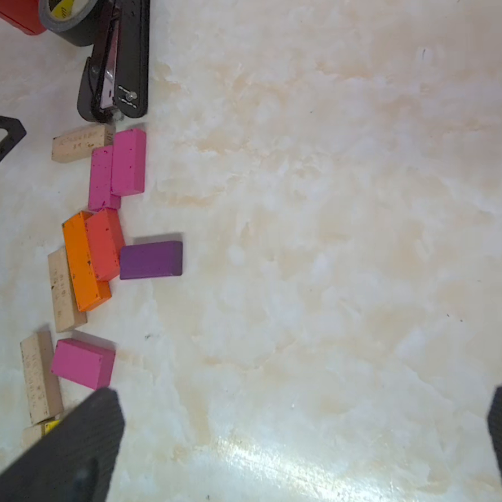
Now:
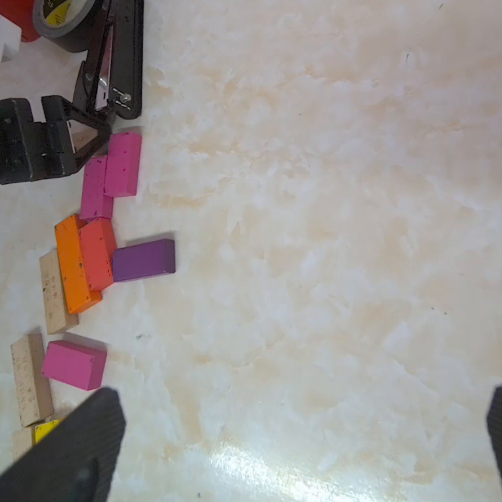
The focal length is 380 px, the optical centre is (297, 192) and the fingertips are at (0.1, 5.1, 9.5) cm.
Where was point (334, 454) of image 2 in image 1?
[345, 460]
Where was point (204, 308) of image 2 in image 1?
[213, 309]
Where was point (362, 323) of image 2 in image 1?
[375, 328]
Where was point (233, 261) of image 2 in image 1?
[243, 263]
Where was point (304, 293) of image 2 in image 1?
[315, 296]
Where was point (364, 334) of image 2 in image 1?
[377, 340]
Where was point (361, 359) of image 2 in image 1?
[374, 365]
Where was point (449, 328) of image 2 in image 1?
[465, 336]
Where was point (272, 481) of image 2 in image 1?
[281, 486]
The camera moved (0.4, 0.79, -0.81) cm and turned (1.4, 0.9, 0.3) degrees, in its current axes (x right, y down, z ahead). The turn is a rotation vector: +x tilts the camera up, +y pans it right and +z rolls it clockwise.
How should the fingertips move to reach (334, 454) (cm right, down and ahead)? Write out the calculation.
Match in image 1: (345, 460)
Lens distortion: small
Corrected for the turn = (345, 460) rotated by (-1.4, -0.9, -0.3) degrees = (341, 473)
Shift in y = 473 − 454 = 19 px
Pixels from centre = 473 − 192 = 281 px
Depth = (focal length × move down − pixels from centre × move ahead) / shift = (380 × 0.79 − 281 × (-0.81)) / 19 = (300.2 − (-227.61)) / 19 = 527.81 / 19 = 27.8 cm
Right of the camera ≈ 2.7 cm
Down from the camera ≈ 17.9 cm
Offset = (right, down, depth) − fingertips = (2.7, 17.9, 27.8) − (0.1, 5.1, 9.5) = (2.6, 12.8, 18.3) cm
Between the fingers? no
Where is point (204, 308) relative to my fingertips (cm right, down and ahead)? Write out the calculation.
Match in image 1: (213, 309)
Lens distortion: small
Corrected for the turn = (213, 309) rotated by (-1.4, -0.9, -0.3) degrees = (207, 320)
Shift in y = 320 − 308 = 12 px
Pixels from centre = 320 − 192 = 128 px
Depth = (focal length × move down − pixels from centre × move ahead) / shift = (380 × 0.79 − 128 × (-0.81)) / 12 = (300.2 − (-103.68)) / 12 = 403.88 / 12 = 33.7 cm
Right of the camera ≈ -8.3 cm
Down from the camera ≈ 9.6 cm
Offset = (right, down, depth) − fingertips = (-8.3, 9.6, 33.7) − (0.1, 5.1, 9.5) = (-8.4, 4.5, 24.2) cm
Between the fingers? no
